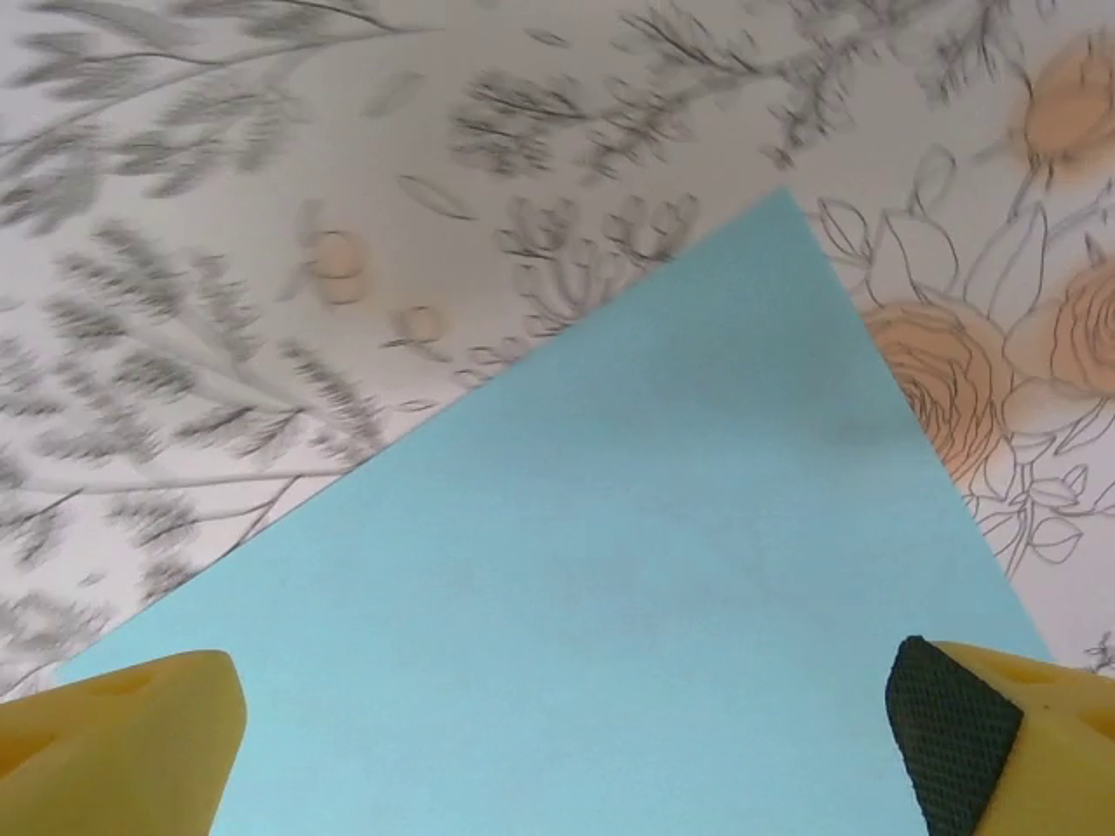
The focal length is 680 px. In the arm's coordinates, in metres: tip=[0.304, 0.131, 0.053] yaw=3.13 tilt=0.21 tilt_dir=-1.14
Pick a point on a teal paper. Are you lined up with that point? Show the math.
Teal paper: at (614, 601)
Spot straight below the gripper: (588, 539)
Gap right in the image ≈ 0.005 m
Gap up in the image ≈ -0.014 m
Image right, in the arm's axes = (cos(yaw), sin(yaw)) = (cos(3.13), sin(3.13)) = (-1.000, 0.012)
Image up, in the arm's axes = (-sin(yaw), cos(yaw)) = (-0.012, -1.000)
Move = gap right × image right + gap up × image up = 0.005 × (-1.000, 0.012) + (-0.014) × (-0.012, -1.000) = (-0.005, 0.014) m
New position = tip + move = (0.304, 0.131) + (-0.005, 0.014) = (0.299, 0.145) m
Distance to move = √((-0.005)² + 0.014²) = 0.015 m
Lined up (within 0.02 m)? 0.015 < 0.02, so yes
